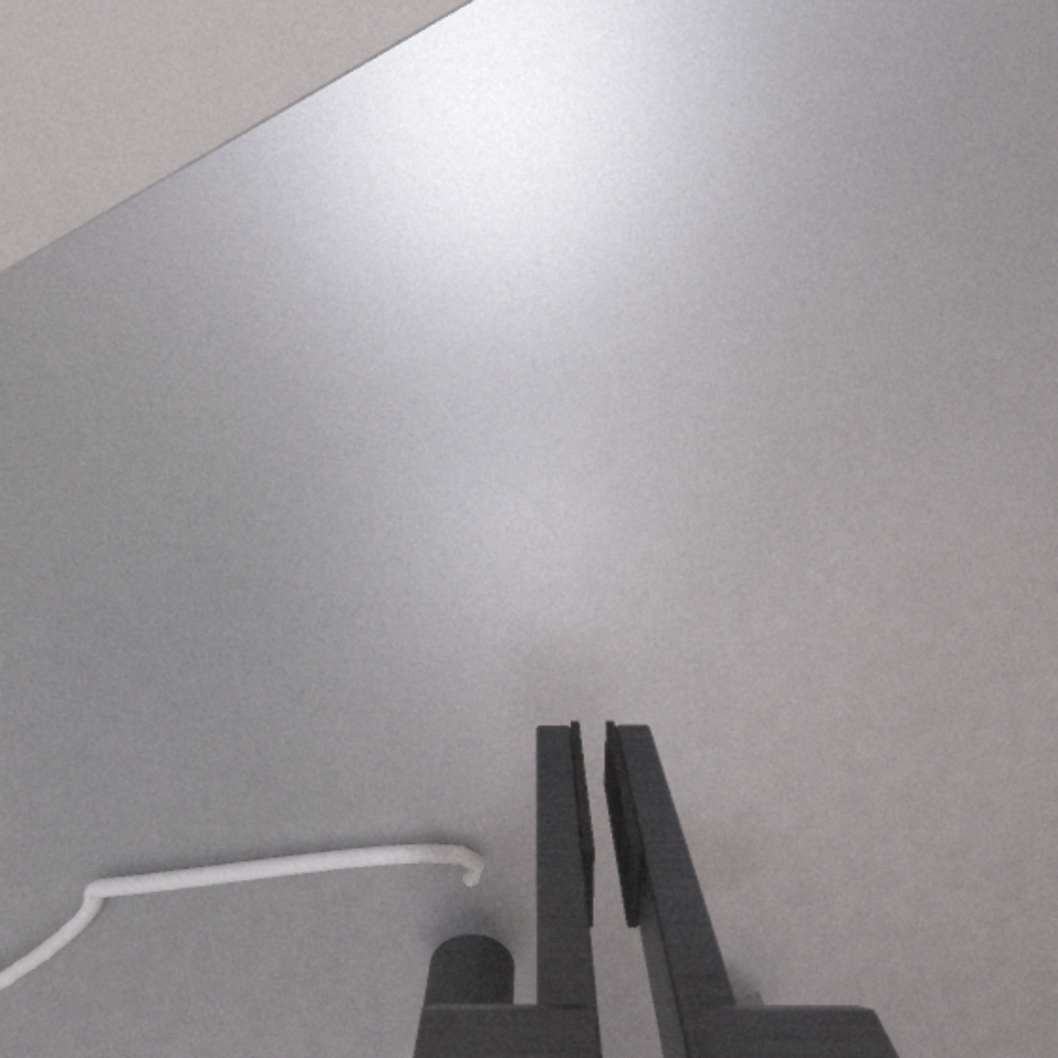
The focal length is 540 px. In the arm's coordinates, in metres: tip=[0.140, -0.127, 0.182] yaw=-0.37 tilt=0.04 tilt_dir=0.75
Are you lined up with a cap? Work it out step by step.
Cap: at (471, 972)
Where the gripper would land: (561, 586)
Offset right in the image: about -0.036 m
Offset up in the image: about -0.156 m
Image right, in the arm's axes = (cos(yaw), sin(yaw)) = (cos(-0.37), sin(-0.37)) = (0.932, -0.362)
Image up, in the arm's axes = (-sin(yaw), cos(yaw)) = (0.362, 0.932)
Move = offset right * image right + offset up * image up = -0.036 * (0.932, -0.362) + (-0.156) * (0.362, 0.932) = (-0.090, -0.132) m
Goal = tip + move = (0.140, -0.127) + (-0.090, -0.132) = (0.050, -0.259) m
Length of the move = sqrt((-0.090)^2 + (-0.132)^2) = 0.160 m
Lined up (within 0.02 m)? 0.160 >= 0.02, so no
